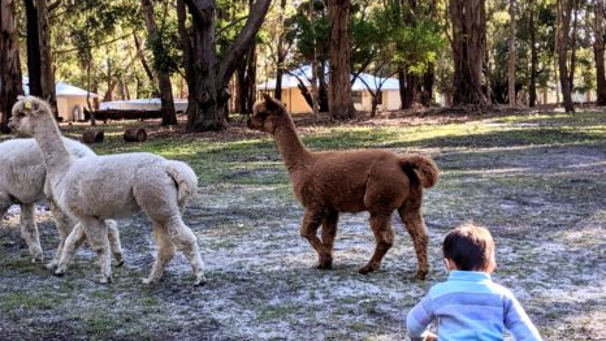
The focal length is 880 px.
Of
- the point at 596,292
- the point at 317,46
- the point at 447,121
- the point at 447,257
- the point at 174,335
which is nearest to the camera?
the point at 447,257

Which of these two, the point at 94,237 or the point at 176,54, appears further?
the point at 176,54

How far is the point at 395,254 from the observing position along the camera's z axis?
8.64m

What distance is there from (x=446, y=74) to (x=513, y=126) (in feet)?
121

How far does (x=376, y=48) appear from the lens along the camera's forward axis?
1439 inches

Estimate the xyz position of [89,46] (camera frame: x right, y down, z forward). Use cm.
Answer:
(-1208, -700, 4897)

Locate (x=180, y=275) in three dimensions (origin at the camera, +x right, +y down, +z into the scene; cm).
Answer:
(-111, 94, 777)

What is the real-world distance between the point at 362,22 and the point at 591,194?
24.6m

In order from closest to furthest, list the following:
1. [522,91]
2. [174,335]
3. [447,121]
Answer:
[174,335] → [447,121] → [522,91]

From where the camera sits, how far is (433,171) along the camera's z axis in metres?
7.02

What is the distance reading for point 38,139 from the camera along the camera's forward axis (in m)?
7.71

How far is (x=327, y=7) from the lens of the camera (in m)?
39.7

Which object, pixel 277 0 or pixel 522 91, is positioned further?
pixel 522 91

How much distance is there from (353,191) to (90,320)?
2.45 metres

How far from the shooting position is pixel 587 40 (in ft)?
203

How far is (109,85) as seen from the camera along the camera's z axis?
2582 inches

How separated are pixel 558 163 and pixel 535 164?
469 mm

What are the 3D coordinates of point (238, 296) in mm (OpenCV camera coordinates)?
(-518, 1004, 6956)

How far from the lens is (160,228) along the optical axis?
24.2ft

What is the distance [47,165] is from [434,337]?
16.2 feet

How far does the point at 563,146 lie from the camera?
773 inches

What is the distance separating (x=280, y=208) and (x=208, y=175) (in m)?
4.31

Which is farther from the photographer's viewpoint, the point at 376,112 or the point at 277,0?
the point at 277,0
